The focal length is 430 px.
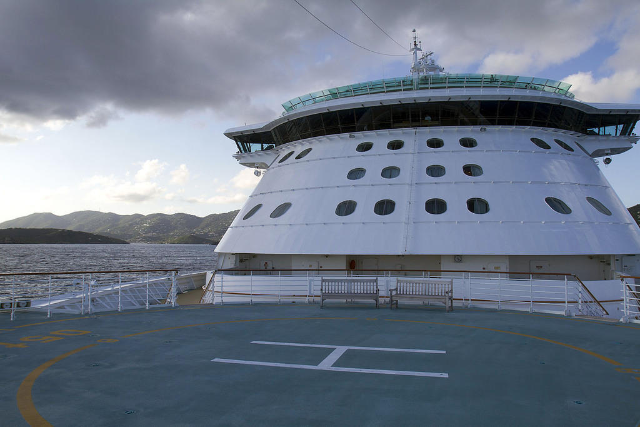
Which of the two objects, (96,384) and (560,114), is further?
(560,114)

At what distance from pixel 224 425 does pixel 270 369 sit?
209 centimetres

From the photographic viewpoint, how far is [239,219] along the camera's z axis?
67.4ft

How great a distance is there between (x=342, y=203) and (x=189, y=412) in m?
13.6

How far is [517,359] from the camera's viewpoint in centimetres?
719

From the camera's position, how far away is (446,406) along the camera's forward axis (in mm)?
5066

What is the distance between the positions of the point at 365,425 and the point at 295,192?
1537cm

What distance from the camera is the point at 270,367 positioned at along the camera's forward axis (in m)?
6.70

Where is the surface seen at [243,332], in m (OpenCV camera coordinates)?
(-1.69, 2.63, 9.45)

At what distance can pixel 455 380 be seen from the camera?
19.8ft

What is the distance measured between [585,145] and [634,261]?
7.05 m

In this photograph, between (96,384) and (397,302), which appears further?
(397,302)

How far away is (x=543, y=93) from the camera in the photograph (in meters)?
20.7

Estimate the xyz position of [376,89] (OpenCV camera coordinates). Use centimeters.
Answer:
(291, -636, 2202)

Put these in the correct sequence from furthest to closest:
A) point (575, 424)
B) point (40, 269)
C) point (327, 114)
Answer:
point (40, 269), point (327, 114), point (575, 424)

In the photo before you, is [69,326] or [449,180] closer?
[69,326]

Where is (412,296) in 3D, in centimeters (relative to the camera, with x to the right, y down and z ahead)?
(268, 240, 1245)

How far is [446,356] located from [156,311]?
8.69m

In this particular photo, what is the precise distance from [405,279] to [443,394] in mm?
9731

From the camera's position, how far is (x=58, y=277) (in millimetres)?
54625

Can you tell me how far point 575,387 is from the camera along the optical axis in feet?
18.8

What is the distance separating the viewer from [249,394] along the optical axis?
5484mm

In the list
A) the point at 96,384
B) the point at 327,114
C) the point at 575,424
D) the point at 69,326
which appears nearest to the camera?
the point at 575,424
